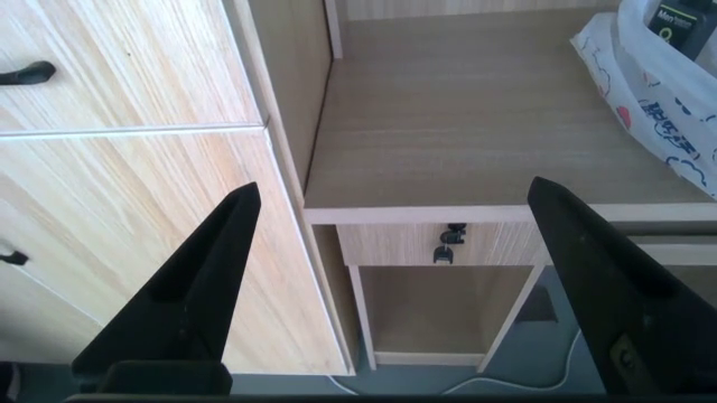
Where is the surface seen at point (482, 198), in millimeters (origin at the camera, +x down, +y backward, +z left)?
(-12, -382, -131)

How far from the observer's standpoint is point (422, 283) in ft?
3.047

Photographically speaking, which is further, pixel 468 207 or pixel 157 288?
pixel 468 207

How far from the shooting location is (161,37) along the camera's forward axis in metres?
0.255

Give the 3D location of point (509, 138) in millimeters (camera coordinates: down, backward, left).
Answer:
(-86, -438, -182)

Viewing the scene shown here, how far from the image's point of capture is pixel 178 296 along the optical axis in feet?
0.288

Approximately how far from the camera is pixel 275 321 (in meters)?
0.634

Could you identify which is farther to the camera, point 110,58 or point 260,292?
point 260,292

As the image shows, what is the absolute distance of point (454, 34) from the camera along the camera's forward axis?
0.600m

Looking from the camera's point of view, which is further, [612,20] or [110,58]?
[612,20]

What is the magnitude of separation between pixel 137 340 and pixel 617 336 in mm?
106

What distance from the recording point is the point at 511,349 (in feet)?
3.046

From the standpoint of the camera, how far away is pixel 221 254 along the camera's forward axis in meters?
0.098

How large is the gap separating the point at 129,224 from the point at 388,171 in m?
0.312

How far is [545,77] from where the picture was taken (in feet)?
1.669

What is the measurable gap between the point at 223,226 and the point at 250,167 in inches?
10.08

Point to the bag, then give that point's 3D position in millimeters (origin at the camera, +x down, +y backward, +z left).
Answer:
(661,67), at (-147, -371, -313)

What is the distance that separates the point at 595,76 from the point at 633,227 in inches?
7.76
